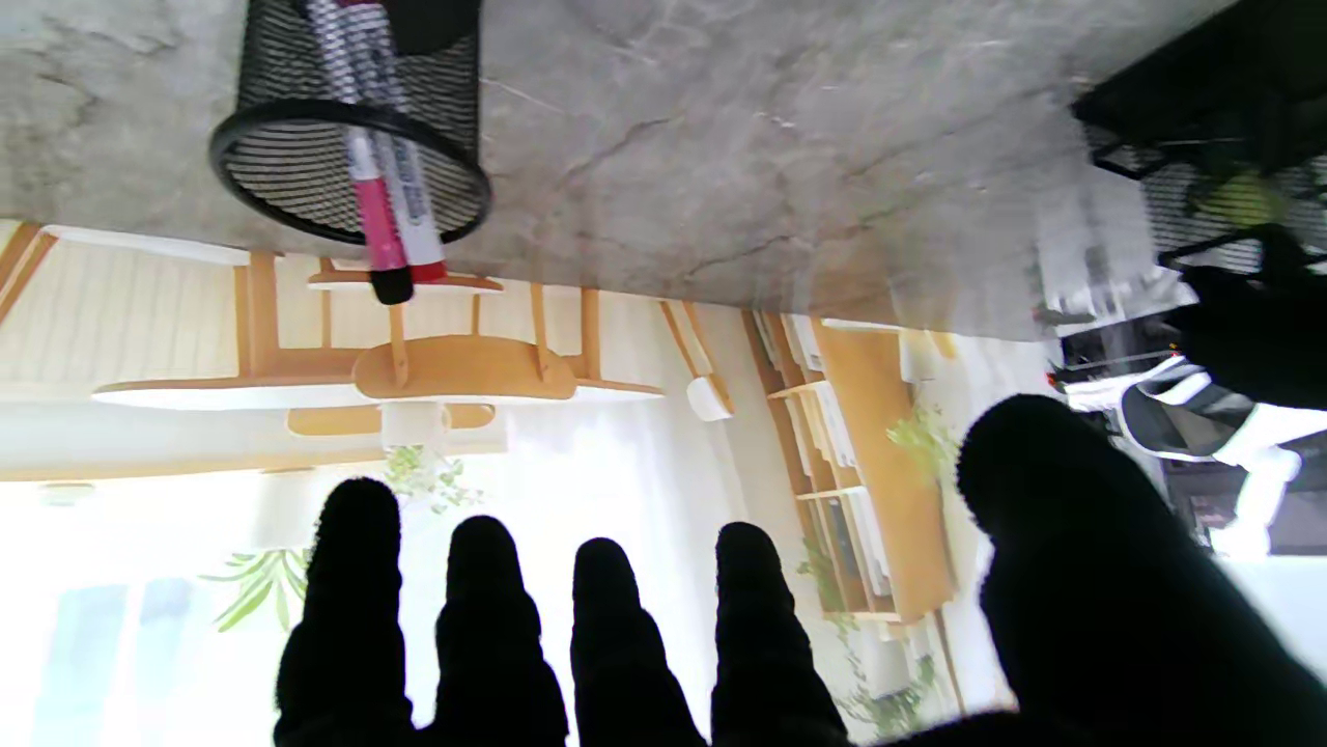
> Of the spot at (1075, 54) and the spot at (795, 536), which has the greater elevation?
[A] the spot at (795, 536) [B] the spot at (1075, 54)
A
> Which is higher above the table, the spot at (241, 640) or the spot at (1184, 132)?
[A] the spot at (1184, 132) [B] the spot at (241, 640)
B
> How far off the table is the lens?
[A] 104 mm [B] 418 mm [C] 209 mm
C
